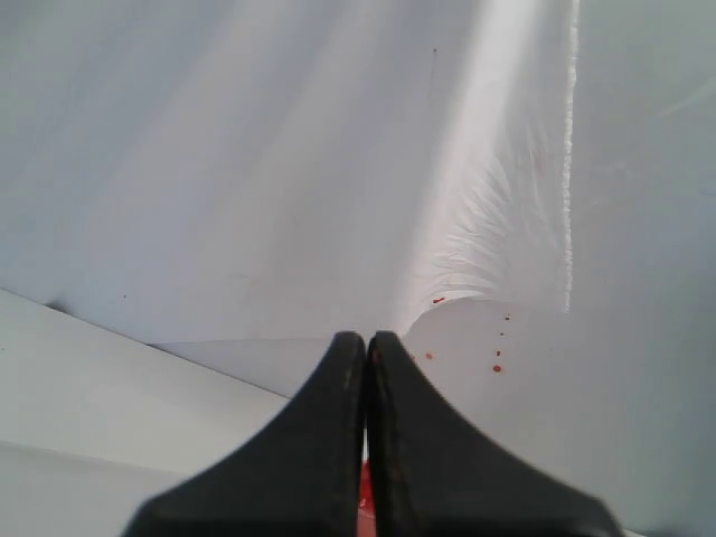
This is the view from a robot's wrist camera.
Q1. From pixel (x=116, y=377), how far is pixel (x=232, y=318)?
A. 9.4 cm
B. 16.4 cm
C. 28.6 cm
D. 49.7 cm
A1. B

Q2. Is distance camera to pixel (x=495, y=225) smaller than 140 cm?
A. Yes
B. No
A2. A

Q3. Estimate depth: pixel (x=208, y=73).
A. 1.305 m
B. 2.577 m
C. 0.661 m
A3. C

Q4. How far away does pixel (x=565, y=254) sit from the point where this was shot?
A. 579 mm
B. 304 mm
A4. A

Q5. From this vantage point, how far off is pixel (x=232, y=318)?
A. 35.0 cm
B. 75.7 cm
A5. B

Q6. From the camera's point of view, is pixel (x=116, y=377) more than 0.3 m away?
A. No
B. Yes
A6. B

